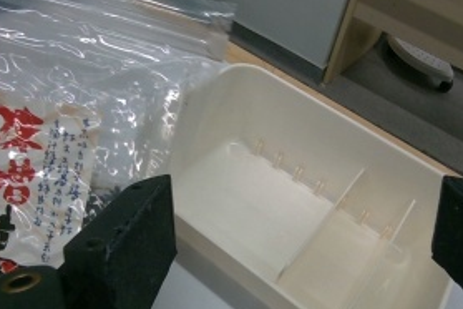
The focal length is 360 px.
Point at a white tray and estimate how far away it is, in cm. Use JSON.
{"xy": [254, 77], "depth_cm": 32.6}
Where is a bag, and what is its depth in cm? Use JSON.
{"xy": [29, 140], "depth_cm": 18.3}
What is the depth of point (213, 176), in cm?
34.4
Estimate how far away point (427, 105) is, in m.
1.634
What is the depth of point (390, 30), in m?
1.331
